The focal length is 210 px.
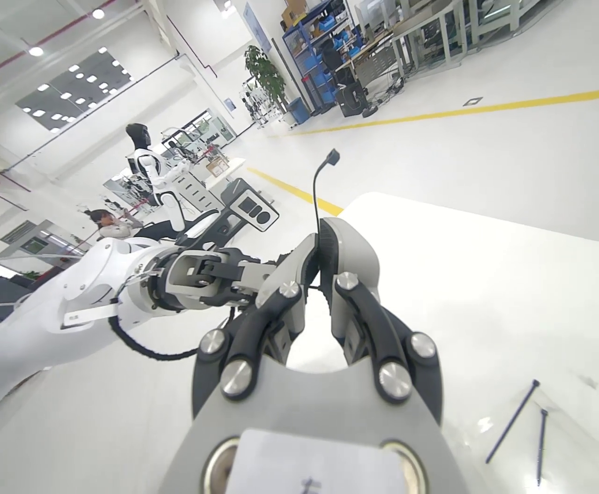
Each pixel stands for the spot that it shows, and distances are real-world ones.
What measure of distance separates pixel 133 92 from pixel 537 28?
760.1 centimetres

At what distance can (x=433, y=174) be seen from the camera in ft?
5.266

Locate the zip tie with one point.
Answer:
(317, 206)

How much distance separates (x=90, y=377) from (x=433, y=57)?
20.342ft

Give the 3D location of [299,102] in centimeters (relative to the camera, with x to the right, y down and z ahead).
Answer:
(-43.9, -308.8, 498.4)

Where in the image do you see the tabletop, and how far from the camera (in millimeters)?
[467,279], 336 millimeters

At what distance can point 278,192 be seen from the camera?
3048 mm

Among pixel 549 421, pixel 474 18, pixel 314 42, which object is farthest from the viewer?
pixel 314 42

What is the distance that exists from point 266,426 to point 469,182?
67.10 inches

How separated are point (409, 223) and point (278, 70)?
571.5 centimetres

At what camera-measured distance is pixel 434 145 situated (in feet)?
6.047

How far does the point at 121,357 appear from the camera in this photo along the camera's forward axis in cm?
221.6

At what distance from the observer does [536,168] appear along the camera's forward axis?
1.187 metres

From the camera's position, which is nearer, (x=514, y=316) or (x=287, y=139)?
(x=514, y=316)

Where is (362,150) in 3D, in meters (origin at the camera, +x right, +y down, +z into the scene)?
(0.557, -0.993, 2.552)

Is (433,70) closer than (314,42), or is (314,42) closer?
(433,70)

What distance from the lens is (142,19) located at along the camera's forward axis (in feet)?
16.440

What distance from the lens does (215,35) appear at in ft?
17.301

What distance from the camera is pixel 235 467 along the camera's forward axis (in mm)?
42
